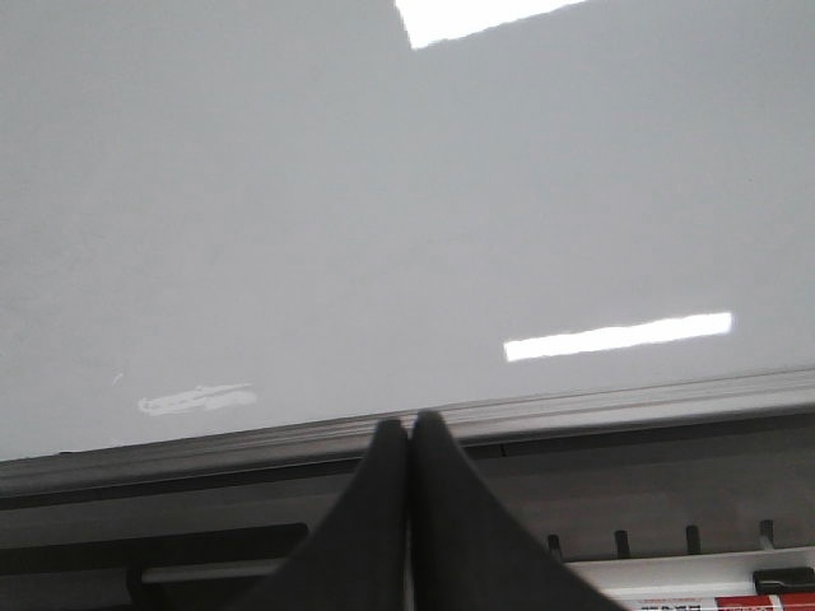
| gap fingertips the ledge at 611,401 (m) | 0.207 |
